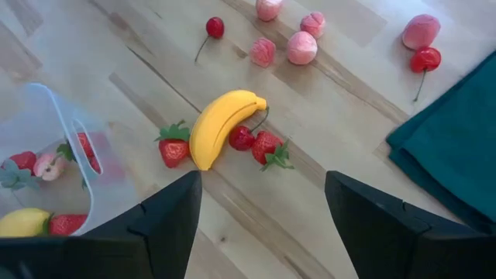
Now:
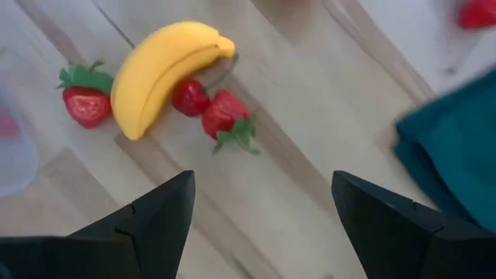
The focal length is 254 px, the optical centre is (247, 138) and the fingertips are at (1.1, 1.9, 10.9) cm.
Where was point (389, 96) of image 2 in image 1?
[377, 122]
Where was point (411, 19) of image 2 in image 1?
[379, 71]
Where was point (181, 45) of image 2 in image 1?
[235, 104]
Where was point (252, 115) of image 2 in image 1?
[285, 144]
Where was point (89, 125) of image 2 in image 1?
[173, 165]
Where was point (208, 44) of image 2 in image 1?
[250, 102]
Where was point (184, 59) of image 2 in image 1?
[237, 113]
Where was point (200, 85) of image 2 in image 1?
[247, 129]
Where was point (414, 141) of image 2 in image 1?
[400, 148]
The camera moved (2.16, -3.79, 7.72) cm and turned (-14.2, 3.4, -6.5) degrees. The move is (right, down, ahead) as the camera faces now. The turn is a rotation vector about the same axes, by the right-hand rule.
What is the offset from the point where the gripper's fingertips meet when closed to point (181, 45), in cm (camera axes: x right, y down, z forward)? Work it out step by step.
In image 1: (235, 104)
Lens distortion: small
With the camera's turn undone = (235, 104) rotated by (14.2, -3.4, 6.5) degrees = (226, 34)
Shift in x = 226 − 181 = 45 px
Pixels from centre = 226 − 247 = -21 px
Depth = (focal length × move right − pixels from centre × move ahead) ÷ shift = (254 × 2.16 − (-21) × 7.72) ÷ 45 = (548.64 − (-162.12)) ÷ 45 = 710.76 ÷ 45 = 15.8 cm
Right of the camera = (x − centre x) × depth ÷ focal length = (181 − 247) × 15.8 ÷ 254 = -4.1 cm
Down from the camera = (y − centre y) × depth ÷ focal length = (45 − 138) × 15.8 ÷ 254 = -5.8 cm
From the fingertips = (right, down, depth) − fingertips = (-4.1, -5.8, 15.8) − (1.1, 1.9, 10.9) = (-5.2, -7.7, 4.9) cm
Between the fingers? no
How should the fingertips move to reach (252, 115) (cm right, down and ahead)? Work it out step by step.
In image 1: (285, 144)
Lens distortion: small
With the camera's turn undone = (285, 144) rotated by (14.2, -3.4, 6.5) degrees = (273, 84)
Shift in y = 84 − 115 = -31 px
Pixels from centre = 84 − 138 = -54 px
Depth = (focal length × move down − pixels from centre × move ahead) ÷ shift = (254 × (-3.79) − (-54) × 7.72) ÷ (-31) = (-962.66 − (-416.88)) ÷ (-31) = -545.78 ÷ (-31) = 17.6 cm
Right of the camera = (x − centre x) × depth ÷ focal length = (252 − 247) × 17.6 ÷ 254 = 0.3 cm
Down from the camera = (y − centre y) × depth ÷ focal length = (115 − 138) × 17.6 ÷ 254 = -1.6 cm
From the fingertips = (right, down, depth) − fingertips = (0.3, -1.6, 17.6) − (1.1, 1.9, 10.9) = (-0.8, -3.5, 6.7) cm
Between the fingers? no
